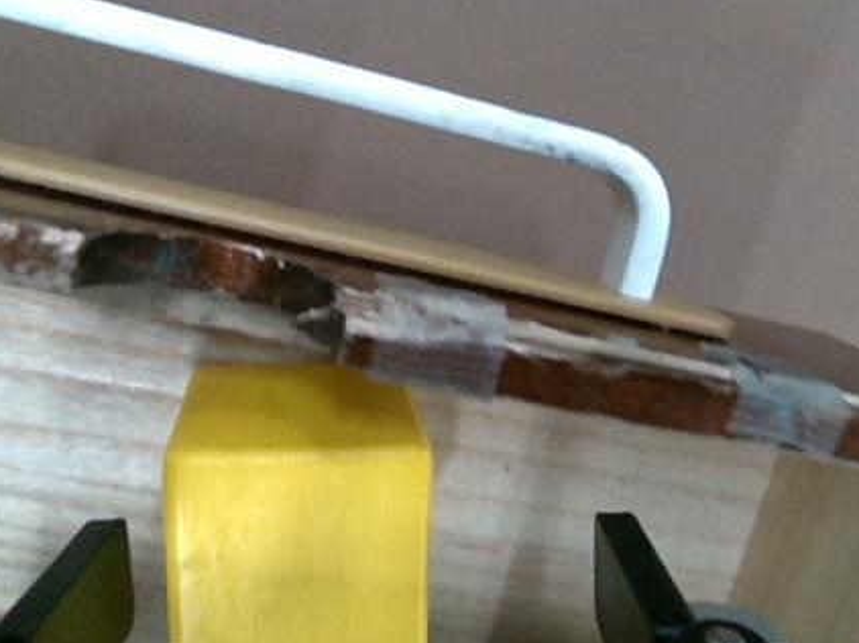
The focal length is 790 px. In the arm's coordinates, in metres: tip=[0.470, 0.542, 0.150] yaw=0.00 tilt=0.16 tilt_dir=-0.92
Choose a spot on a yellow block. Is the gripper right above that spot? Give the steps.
Yellow block: pixel (296, 525)
Where the gripper would land: (364, 529)
Gap right in the image ≈ -0.013 m
Gap up in the image ≈ 0.015 m
Image right, in the arm's axes = (cos(yaw), sin(yaw)) = (cos(0.00), sin(0.00)) = (1.000, 0.000)
Image up, in the arm's axes = (-sin(yaw), cos(yaw)) = (0.000, 1.000)
Move = gap right × image right + gap up × image up = -0.013 × (1.000, 0.000) + 0.015 × (0.000, 1.000) = (-0.013, 0.015) m
Goal = tip + move = (0.470, 0.542) + (-0.013, 0.015) = (0.457, 0.557) m
Length of the move = √((-0.013)² + 0.015²) = 0.01985 m
Lined up (within 0.02 m)? 0.01985 < 0.02, so yes
